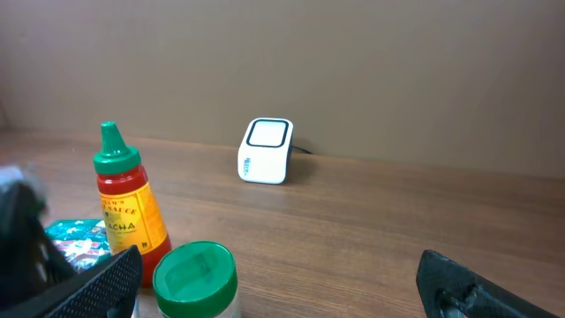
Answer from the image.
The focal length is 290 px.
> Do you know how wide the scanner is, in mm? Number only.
92
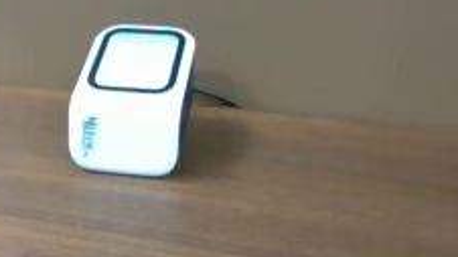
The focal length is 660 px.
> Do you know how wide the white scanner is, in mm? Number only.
92
